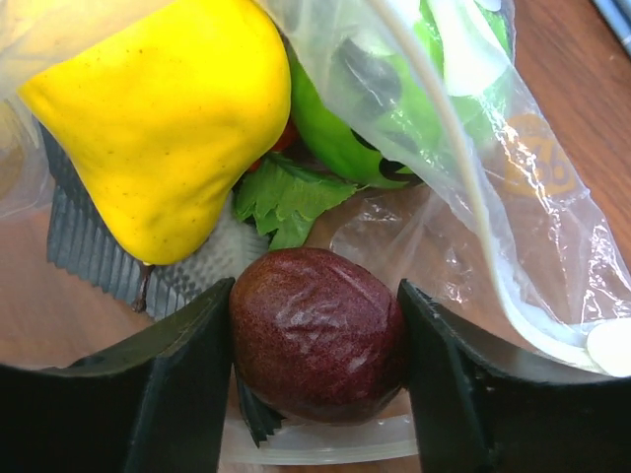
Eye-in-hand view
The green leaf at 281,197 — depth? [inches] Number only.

6

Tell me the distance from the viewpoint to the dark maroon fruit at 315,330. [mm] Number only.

108

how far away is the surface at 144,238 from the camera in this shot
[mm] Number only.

130

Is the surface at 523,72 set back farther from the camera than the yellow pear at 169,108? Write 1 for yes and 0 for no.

1

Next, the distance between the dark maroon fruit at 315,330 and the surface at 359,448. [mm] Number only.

79

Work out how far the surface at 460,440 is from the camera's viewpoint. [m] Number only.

0.08

